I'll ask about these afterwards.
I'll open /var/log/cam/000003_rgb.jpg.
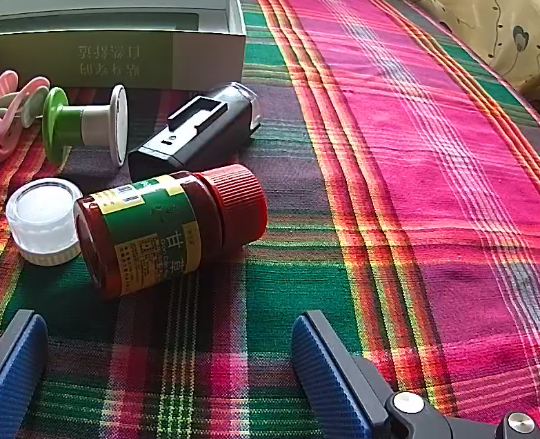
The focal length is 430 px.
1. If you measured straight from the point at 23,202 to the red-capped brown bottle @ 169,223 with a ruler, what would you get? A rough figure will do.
6 cm
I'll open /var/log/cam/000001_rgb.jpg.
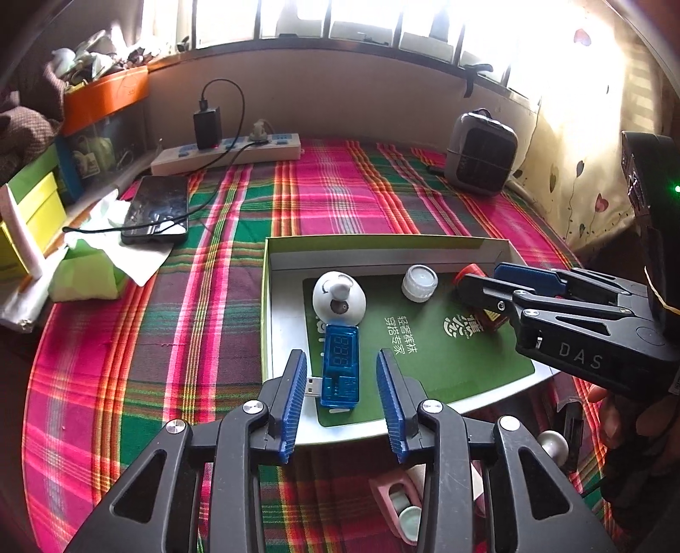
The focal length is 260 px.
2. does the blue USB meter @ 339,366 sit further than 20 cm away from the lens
no
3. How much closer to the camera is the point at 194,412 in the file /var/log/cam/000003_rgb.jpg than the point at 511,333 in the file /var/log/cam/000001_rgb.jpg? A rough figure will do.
9 cm
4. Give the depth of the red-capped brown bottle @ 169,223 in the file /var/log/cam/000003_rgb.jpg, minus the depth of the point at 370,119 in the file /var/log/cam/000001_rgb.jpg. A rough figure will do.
-34 cm
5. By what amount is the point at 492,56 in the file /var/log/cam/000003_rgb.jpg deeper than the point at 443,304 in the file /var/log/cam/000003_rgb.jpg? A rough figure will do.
37 cm
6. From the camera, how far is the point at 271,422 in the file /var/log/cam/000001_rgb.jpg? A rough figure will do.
7 cm
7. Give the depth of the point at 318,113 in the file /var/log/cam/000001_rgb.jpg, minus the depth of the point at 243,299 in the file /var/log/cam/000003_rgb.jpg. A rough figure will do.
31 cm
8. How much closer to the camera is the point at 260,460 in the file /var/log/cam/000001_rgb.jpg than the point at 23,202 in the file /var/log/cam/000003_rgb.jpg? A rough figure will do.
6 cm
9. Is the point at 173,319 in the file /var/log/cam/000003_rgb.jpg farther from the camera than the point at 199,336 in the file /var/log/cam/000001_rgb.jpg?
no
